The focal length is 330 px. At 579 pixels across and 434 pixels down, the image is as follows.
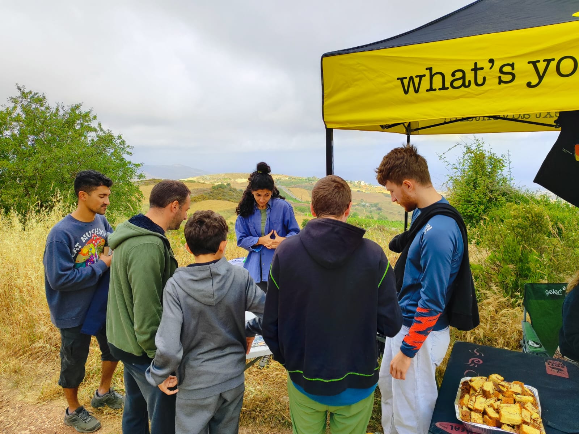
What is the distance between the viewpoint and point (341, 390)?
1482mm

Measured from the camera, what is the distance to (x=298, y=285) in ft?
4.76

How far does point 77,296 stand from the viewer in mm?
2438

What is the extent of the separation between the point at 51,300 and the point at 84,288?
0.79 ft

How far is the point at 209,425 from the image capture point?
5.98 ft

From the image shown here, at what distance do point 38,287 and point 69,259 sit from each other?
262cm

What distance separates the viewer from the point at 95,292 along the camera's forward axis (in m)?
2.49

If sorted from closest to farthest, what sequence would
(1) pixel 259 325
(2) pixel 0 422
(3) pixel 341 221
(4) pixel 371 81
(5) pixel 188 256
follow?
1. (3) pixel 341 221
2. (1) pixel 259 325
3. (4) pixel 371 81
4. (2) pixel 0 422
5. (5) pixel 188 256

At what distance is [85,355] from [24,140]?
14027mm

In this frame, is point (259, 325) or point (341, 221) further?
point (259, 325)

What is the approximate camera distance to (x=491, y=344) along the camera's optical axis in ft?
10.7

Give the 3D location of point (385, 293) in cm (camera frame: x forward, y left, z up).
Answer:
(151, -44, -35)

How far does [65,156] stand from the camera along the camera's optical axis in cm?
1221

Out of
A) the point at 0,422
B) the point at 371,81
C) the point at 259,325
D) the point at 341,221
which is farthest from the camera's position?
the point at 0,422

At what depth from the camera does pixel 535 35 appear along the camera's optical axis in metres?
1.68

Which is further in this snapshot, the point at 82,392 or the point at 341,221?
the point at 82,392

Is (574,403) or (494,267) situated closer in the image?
(574,403)

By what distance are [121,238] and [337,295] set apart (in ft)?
3.80

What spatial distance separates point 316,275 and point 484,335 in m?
2.81

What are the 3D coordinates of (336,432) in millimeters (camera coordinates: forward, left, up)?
(1638, -234, -1068)

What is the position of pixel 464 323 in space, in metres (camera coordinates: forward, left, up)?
(1.82, -0.96, -0.59)

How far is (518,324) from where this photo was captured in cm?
329

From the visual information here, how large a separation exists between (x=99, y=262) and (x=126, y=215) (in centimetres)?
1321
